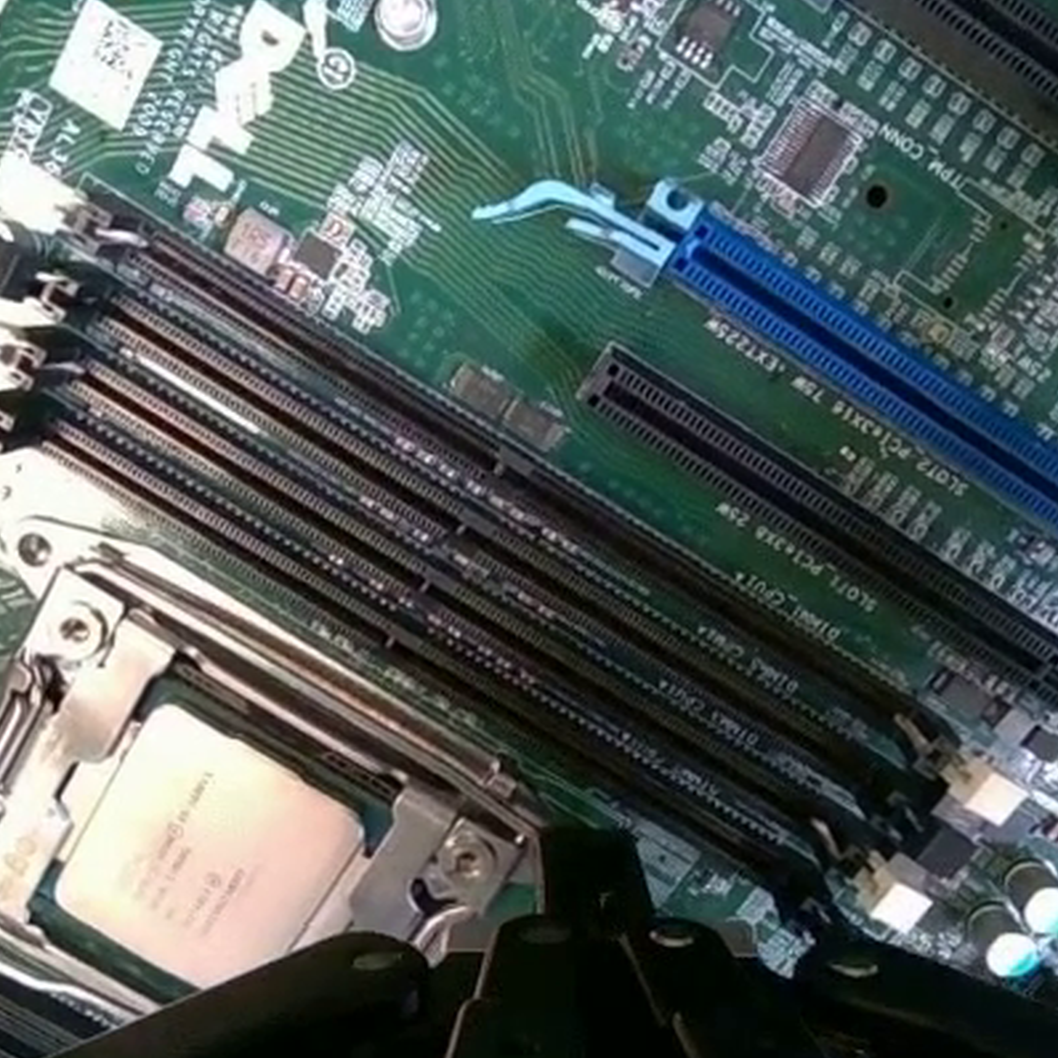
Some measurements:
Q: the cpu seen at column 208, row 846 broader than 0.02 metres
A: yep
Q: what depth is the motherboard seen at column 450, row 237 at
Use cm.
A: 14.4
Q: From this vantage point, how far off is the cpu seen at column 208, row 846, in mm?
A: 163
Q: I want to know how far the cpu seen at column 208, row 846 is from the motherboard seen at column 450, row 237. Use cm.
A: 9.8
